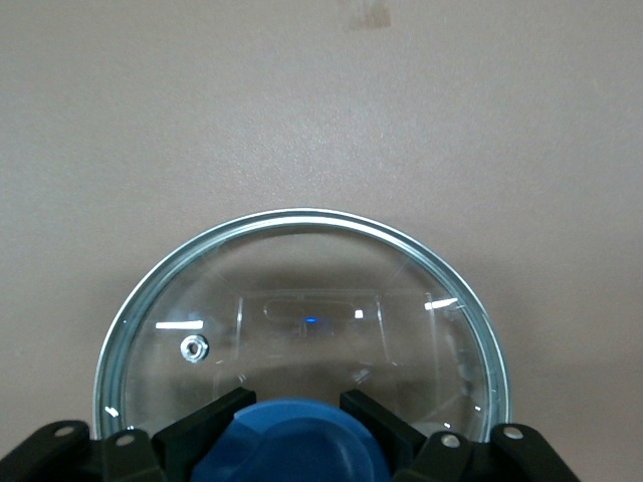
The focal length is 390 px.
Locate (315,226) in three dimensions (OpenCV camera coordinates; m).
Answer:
(-0.004, -0.008, 0.174)

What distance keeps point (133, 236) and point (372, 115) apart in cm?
12.2

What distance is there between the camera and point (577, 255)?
0.596 feet

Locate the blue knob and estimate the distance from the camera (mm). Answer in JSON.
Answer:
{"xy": [290, 446], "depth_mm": 126}

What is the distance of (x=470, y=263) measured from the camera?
18.1 centimetres

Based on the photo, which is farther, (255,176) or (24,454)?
(255,176)

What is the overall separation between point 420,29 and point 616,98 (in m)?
0.096

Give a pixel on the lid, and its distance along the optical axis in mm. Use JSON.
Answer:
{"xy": [300, 301], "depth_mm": 175}

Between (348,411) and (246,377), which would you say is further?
(246,377)

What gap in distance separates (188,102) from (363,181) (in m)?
0.086

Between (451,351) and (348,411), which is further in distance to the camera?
(451,351)

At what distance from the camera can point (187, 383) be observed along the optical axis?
178 mm

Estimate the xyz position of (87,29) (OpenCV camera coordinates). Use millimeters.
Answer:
(-105, -96, 171)

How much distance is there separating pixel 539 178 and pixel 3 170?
0.244 m

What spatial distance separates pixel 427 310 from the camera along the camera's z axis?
0.176 metres

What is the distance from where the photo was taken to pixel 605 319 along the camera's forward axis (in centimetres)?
18.4

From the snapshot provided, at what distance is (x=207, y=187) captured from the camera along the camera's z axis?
17.6cm

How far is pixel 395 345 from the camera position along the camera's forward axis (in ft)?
0.580

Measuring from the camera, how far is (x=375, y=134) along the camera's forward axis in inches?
6.95
